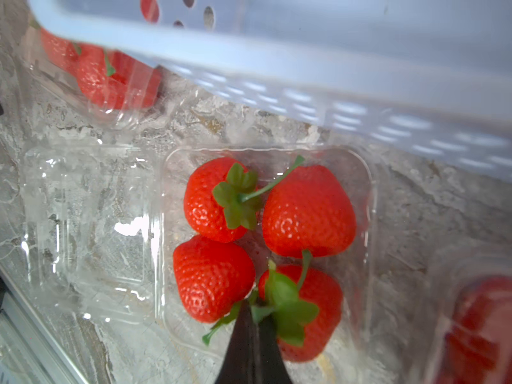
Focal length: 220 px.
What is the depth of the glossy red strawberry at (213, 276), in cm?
11.0
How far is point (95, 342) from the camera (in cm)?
19.0
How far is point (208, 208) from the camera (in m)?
0.106
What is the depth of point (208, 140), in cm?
13.7
